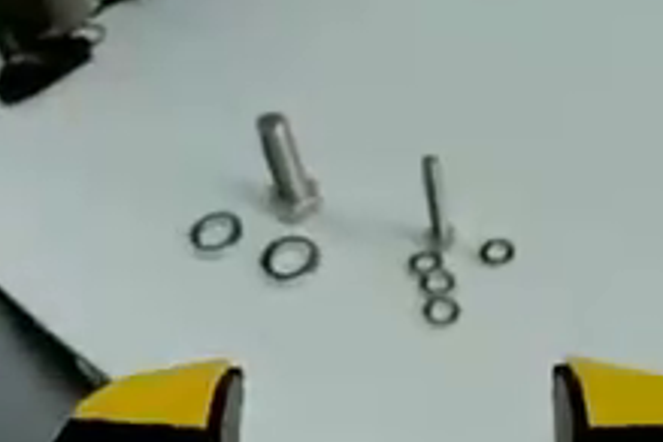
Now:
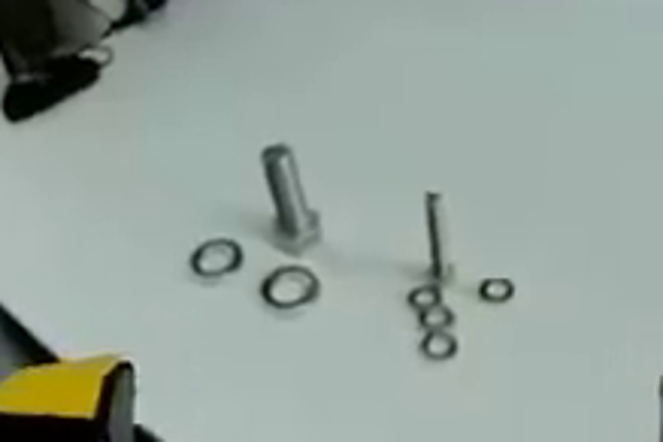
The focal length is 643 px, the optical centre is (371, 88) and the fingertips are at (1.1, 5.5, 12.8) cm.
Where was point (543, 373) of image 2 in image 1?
[545, 335]
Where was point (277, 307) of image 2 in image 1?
[277, 278]
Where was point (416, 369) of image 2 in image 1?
[418, 335]
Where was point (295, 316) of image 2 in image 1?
[296, 286]
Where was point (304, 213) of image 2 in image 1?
[301, 182]
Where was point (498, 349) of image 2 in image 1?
[499, 312]
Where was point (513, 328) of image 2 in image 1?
[514, 290]
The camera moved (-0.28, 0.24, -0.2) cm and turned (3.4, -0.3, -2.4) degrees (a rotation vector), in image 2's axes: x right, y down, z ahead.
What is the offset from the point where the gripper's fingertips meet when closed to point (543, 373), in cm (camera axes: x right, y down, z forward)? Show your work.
Same point in image 1: (545, 335)
Lens distortion: too large to triangulate
Estimated depth ≈ 28.4 cm
Right of the camera ≈ 8.4 cm
Down from the camera ≈ 14.0 cm
From the fingertips = (right, down, depth) - fingertips = (8.4, 14.0, 28.4) - (1.1, 5.5, 12.8) = (7.3, 8.5, 15.6) cm
Between the fingers? no
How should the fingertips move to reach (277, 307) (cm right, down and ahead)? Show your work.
Same point in image 1: (277, 278)
Lens distortion: small
Without the rotation = (277, 278) rotated by (-3.4, 0.3, 2.4) degrees = (270, 316)
Parallax in y = 316 - 307 = 9 px, too small to triangulate
Estimated depth ≈ 34.6 cm
Right of the camera ≈ -5.4 cm
Down from the camera ≈ 12.4 cm
From the fingertips = (right, down, depth) - fingertips = (-5.4, 12.4, 34.6) - (1.1, 5.5, 12.8) = (-6.5, 6.9, 21.8) cm
Between the fingers? no
